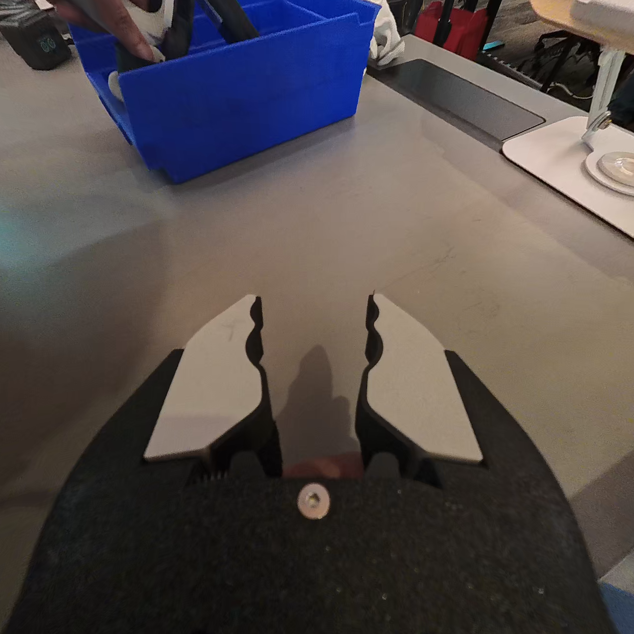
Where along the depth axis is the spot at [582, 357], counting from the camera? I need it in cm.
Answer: That's 19.9 centimetres.
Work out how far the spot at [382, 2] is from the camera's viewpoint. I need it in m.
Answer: The depth is 0.399 metres.
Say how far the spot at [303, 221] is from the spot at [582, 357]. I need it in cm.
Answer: Straight line: 25.9 centimetres.
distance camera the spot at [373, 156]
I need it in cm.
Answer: Approximately 32.7 centimetres.
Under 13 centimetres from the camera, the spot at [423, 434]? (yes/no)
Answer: yes
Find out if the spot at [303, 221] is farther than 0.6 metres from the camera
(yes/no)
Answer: no
